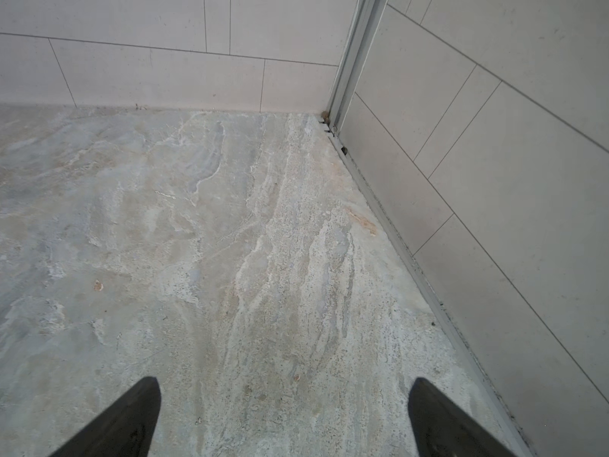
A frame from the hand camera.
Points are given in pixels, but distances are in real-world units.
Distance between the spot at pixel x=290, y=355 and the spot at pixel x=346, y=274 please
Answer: 11.3 centimetres
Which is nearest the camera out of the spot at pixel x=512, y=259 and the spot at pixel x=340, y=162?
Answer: The spot at pixel x=512, y=259
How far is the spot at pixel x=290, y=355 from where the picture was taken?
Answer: 23.2 centimetres
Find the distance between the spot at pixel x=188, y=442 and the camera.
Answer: 17.3 centimetres
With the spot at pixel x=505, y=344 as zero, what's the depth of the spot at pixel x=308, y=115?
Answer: 22.1 centimetres
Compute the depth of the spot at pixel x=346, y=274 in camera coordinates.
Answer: 30.6 centimetres
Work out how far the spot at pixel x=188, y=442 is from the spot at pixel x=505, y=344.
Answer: 33.7 centimetres
